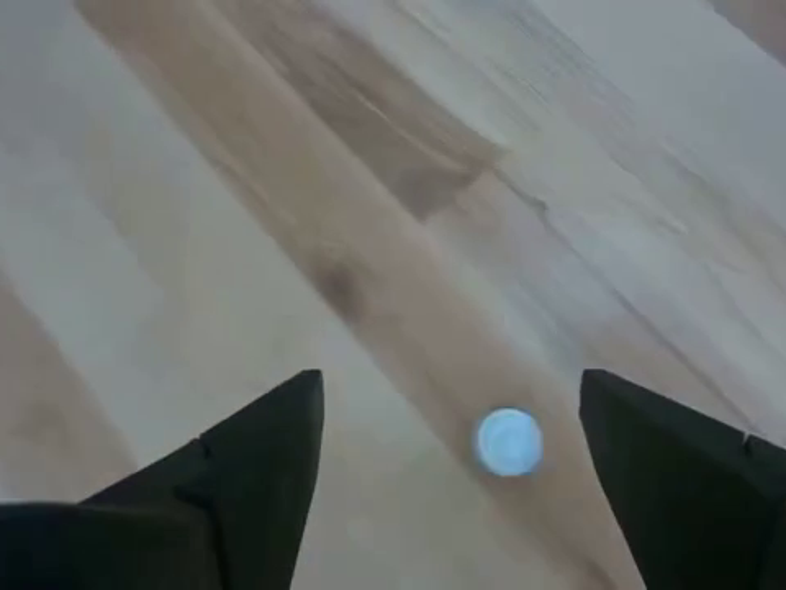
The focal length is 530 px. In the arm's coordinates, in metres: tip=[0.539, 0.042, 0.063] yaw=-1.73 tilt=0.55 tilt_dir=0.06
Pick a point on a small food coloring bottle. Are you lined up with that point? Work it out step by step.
Small food coloring bottle: at (508, 441)
Spot straight below the gripper: (461, 390)
Offset right in the picture ~ 0.012 m
Offset up in the picture ~ -0.013 m
Picture right, in the arm's axes = (cos(yaw), sin(yaw)) = (cos(-1.73), sin(-1.73)) = (-0.159, -0.987)
Picture up, in the arm's axes = (-sin(yaw), cos(yaw)) = (0.987, -0.159)
Move = offset right * picture right + offset up * picture up = 0.012 * (-0.159, -0.987) + (-0.013) * (0.987, -0.159) = (-0.015, -0.010) m
Goal = tip + move = (0.539, 0.042) + (-0.015, -0.010) = (0.524, 0.032) m
Distance to move = sqrt((-0.015)**2 + (-0.010)**2) = 0.018 m
Lined up (within 0.02 m)? 0.018 < 0.02, so yes
